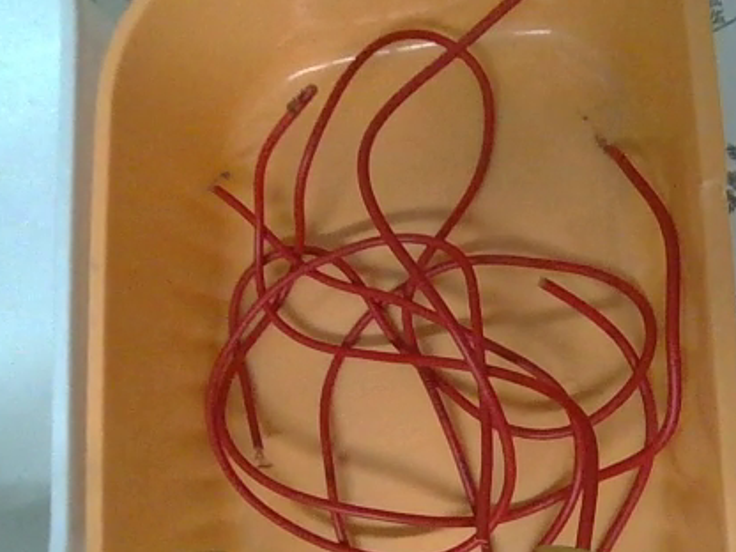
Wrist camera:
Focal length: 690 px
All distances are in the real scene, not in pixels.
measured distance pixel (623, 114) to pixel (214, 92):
13.4 cm
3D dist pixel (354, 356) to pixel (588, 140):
10.2 cm
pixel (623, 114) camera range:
22.0 cm
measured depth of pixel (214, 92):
23.8 cm
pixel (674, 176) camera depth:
18.4 cm
